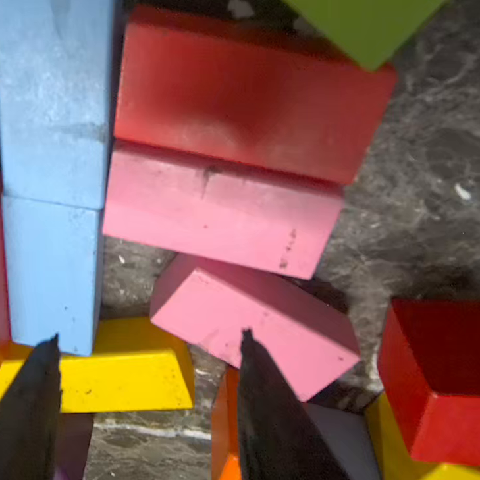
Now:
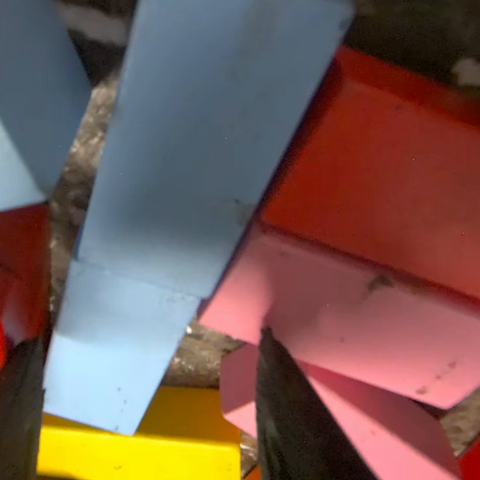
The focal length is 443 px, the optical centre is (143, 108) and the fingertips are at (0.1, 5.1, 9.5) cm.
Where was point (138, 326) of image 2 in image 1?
[61, 244]
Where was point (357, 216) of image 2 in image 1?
[175, 121]
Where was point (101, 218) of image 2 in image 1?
[10, 155]
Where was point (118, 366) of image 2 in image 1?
[58, 284]
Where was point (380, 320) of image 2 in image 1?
[225, 205]
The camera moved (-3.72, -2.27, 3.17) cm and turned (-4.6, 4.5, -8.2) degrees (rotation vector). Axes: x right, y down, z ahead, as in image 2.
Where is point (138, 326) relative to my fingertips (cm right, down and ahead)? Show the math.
In image 1: (61, 244)
Lens distortion: small
With the camera's turn undone = (61, 244) rotated by (4.6, -4.5, 8.2) degrees = (10, 193)
Parallax in y = 193 - 326 = -133 px
Pixels from centre = 193 - 108 = 85 px
Depth = (focal length · move down - pixels from centre · move ahead) / parallax = (443 · (-2.27) - 85 · 3.17) / (-133) = (-1005.61 - 269.45) / (-133) = -1275.06 / (-133) = 9.6 cm
Right of the camera ≈ -0.1 cm
Down from the camera ≈ 4.4 cm
Offset = (right, down, depth) - fingertips = (-0.1, 4.4, 9.6) - (0.1, 5.1, 9.5) = (-0.2, -0.7, 0.1) cm
If I closed now, would that point be between the fingertips? yes
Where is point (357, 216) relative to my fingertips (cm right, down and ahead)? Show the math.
In image 1: (175, 121)
Lens distortion: small
With the camera's turn undone = (175, 121) rotated by (4.6, -4.5, 8.2) degrees = (141, 87)
Parallax in x = 141 - 357 = -216 px
Pixels from centre = 141 - 143 = -2 px
Depth = (focal length · move right - pixels from centre · move ahead) / parallax = (443 · (-3.72) - (-2) · 3.17) / (-216) = (-1647.96 - (-6.34)) / (-216) = -1641.62 / (-216) = 7.6 cm
Right of the camera ≈ 3.7 cm
Down from the camera ≈ 1.7 cm
Offset = (right, down, depth) - fingertips = (3.7, 1.7, 7.6) - (0.1, 5.1, 9.5) = (3.6, -3.4, -1.9) cm
If I closed now, would that point be between the fingertips? no
